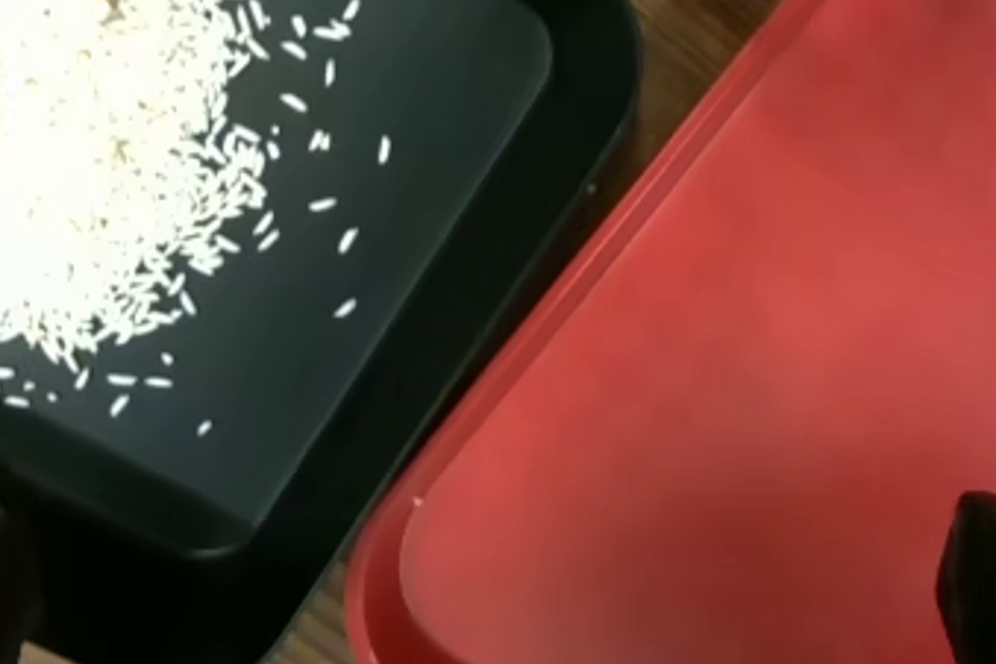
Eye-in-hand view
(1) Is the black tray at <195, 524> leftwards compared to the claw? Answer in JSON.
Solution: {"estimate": true}
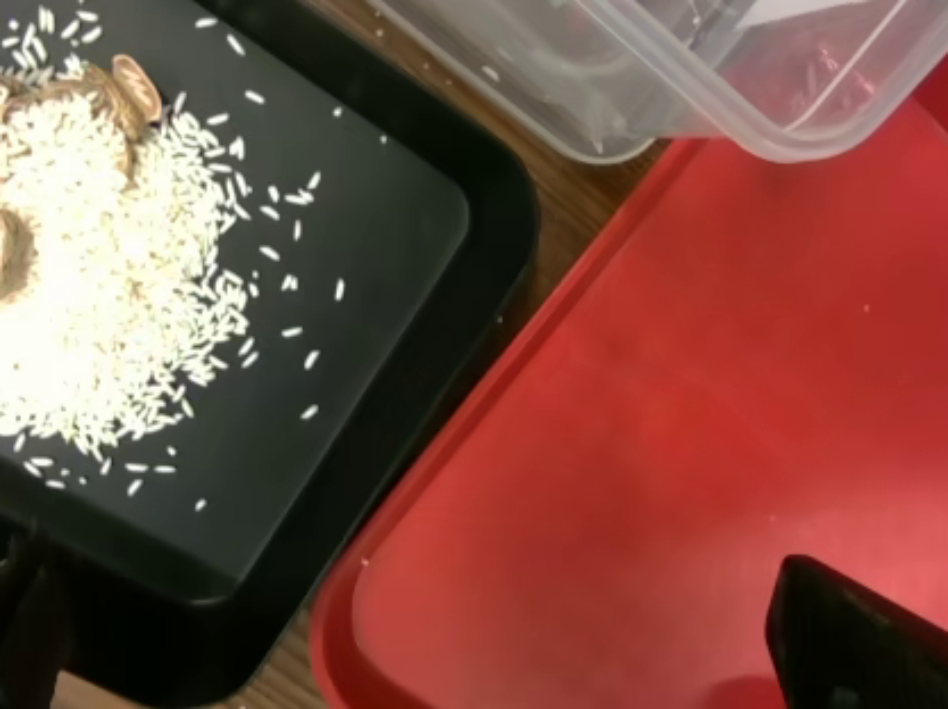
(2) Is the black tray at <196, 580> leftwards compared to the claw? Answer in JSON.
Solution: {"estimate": true}
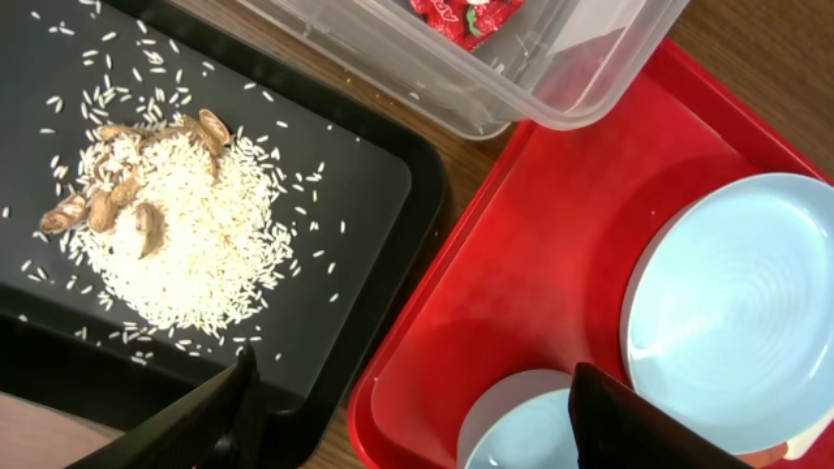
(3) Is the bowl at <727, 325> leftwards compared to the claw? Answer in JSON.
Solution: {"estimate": false}
